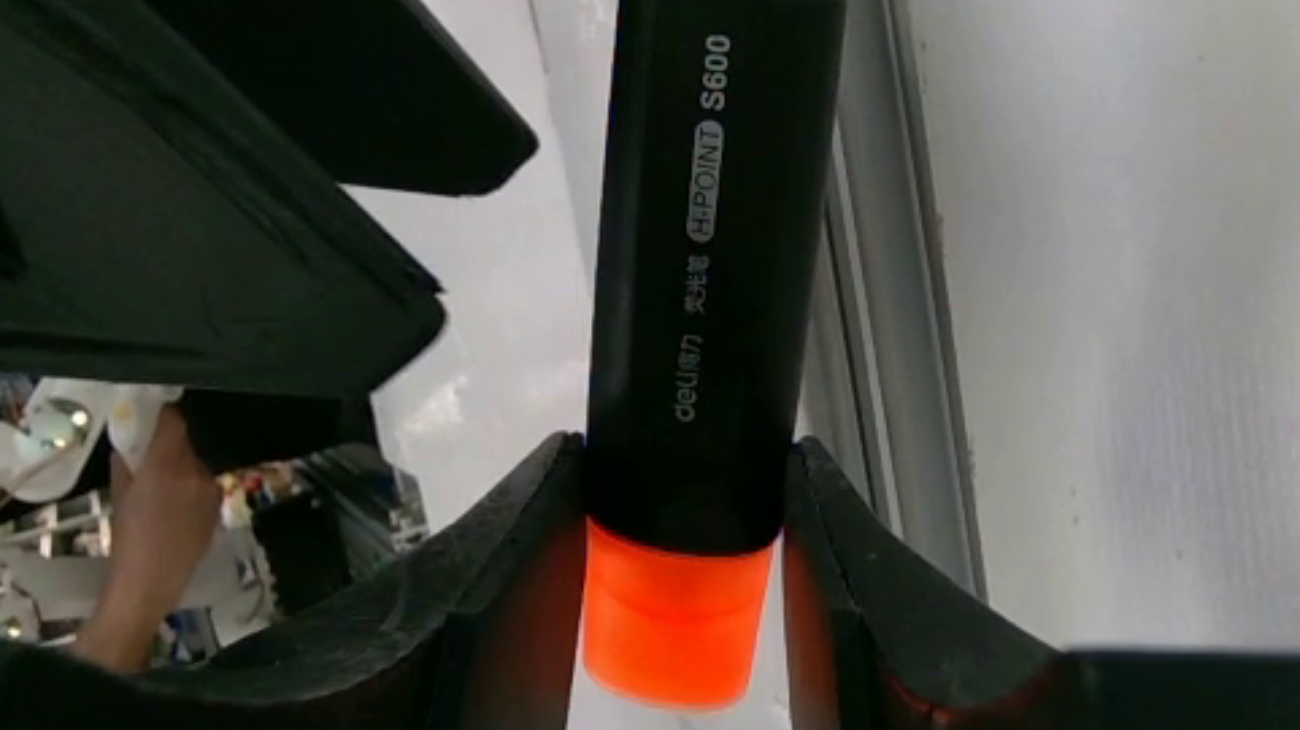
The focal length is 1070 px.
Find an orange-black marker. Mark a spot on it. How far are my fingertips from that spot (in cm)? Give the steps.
Where the fingertips would meet: pixel (685, 459), depth: about 14.9 cm
Orange-black marker: pixel (731, 44), depth: about 10.8 cm
Ahead = object depth - fingertip depth = 10.8 - 14.9 = -4.1 cm
Right of the fingertips: about 0.6 cm
Down from the fingertips: about -4.7 cm
Total distance = sqrt(ahead^2 + right^2 + down^2) = sqrt((-4.1)^2 + 0.6^2 + (-4.7)^2) = 6.3 cm
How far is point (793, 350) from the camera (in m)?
0.128
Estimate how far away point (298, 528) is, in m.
0.987
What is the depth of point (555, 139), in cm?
44.2
